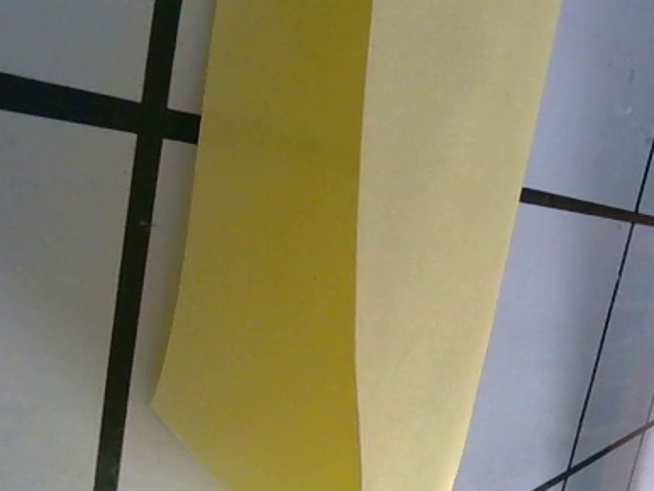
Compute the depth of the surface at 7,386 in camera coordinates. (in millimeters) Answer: 82 millimeters
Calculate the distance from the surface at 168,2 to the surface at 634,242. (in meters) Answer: 0.21 meters
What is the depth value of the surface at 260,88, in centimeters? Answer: 9 centimeters
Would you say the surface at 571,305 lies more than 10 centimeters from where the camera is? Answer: Yes
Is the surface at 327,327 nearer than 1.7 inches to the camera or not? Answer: No
